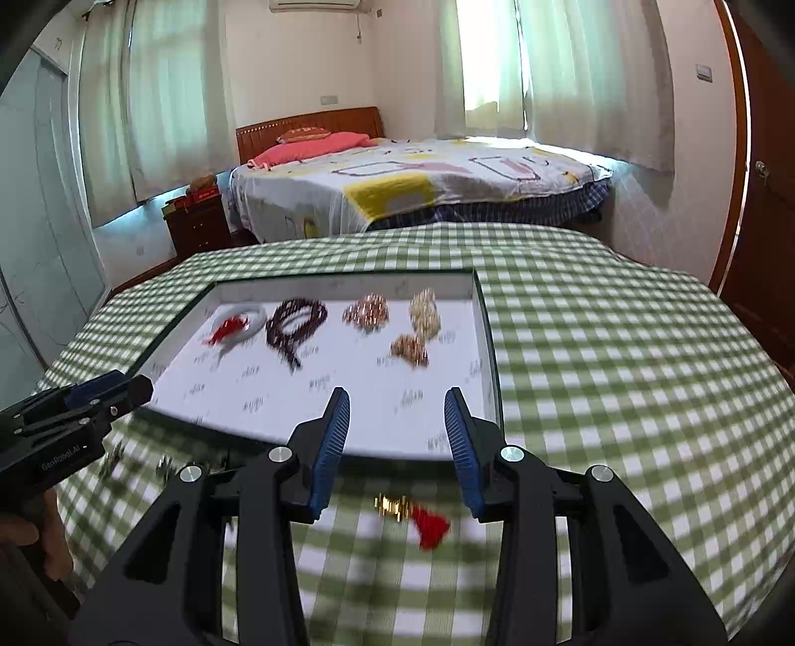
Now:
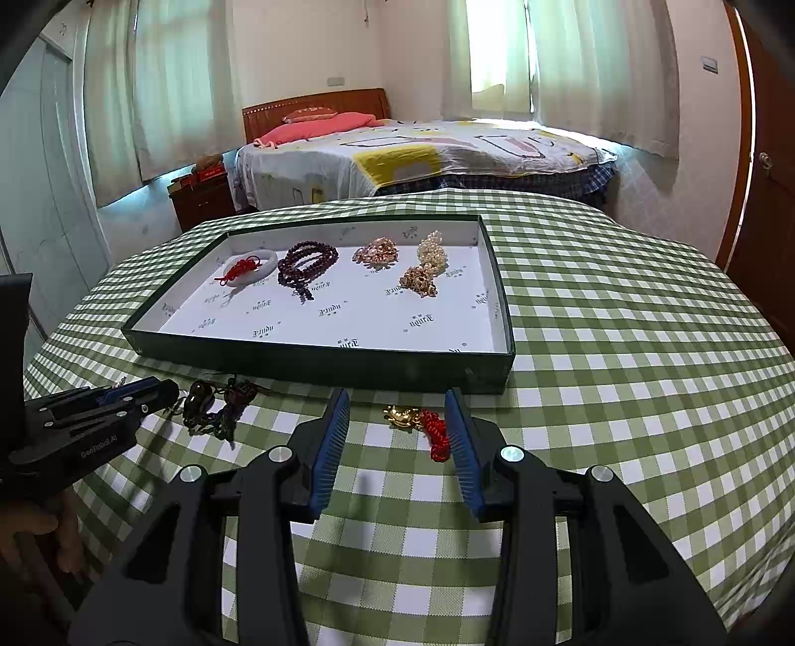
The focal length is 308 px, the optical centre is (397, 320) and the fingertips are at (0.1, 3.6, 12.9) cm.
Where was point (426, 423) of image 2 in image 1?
[416, 516]
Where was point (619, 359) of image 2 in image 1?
[603, 402]
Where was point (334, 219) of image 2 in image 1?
[322, 273]
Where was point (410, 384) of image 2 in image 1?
[400, 473]
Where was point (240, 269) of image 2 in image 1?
[228, 330]
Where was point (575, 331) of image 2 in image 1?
[561, 376]
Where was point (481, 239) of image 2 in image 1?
[474, 293]
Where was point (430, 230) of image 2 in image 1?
[422, 287]
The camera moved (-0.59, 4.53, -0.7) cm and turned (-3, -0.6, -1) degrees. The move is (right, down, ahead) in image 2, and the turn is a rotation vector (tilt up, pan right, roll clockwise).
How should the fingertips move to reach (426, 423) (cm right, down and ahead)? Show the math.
Same point in image 1: (416, 516)
Lens distortion: too large to triangulate
Depth by eye ≈ 15.6 cm
Right of the camera ≈ 1.6 cm
Down from the camera ≈ 5.4 cm
Offset = (right, down, depth) - fingertips = (1.6, 5.4, 15.6) - (0.1, 3.6, 12.9) = (1.5, 1.8, 2.7) cm
Between the fingers? no
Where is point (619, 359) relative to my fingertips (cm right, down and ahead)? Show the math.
Same point in image 1: (603, 402)
Lens distortion: too large to triangulate
Depth by eye ≈ 18.1 cm
Right of the camera ≈ 16.4 cm
Down from the camera ≈ 2.9 cm
Offset = (right, down, depth) - fingertips = (16.4, 2.9, 18.1) - (0.1, 3.6, 12.9) = (16.3, -0.7, 5.2) cm
Between the fingers? no
